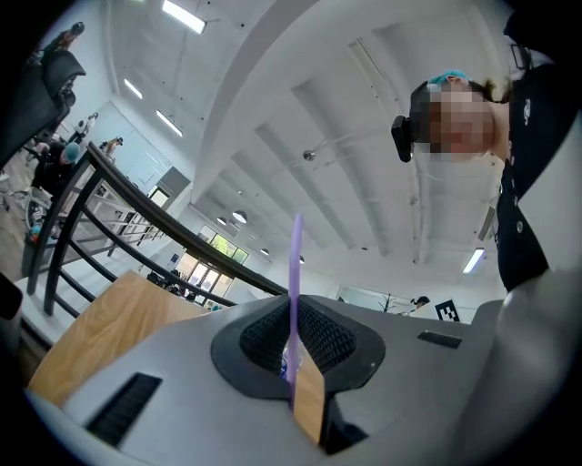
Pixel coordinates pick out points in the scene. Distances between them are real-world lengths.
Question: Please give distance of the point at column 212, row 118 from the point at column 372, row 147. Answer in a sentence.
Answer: The distance of the point at column 212, row 118 from the point at column 372, row 147 is about 270 centimeters.

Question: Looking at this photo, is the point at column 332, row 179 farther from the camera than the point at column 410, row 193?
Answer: Yes

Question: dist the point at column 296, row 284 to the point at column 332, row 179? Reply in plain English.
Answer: Straight-line distance, the point at column 296, row 284 to the point at column 332, row 179: 380 centimeters.

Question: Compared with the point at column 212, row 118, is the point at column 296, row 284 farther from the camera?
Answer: No

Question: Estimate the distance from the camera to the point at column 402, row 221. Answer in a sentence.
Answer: The point at column 402, row 221 has a depth from the camera of 326 centimeters.

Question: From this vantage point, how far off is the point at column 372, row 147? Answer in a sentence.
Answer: The point at column 372, row 147 lies at roughly 219 centimeters from the camera.

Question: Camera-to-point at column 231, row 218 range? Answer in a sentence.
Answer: From the viewpoint of this photo, the point at column 231, row 218 is 709 centimeters away.

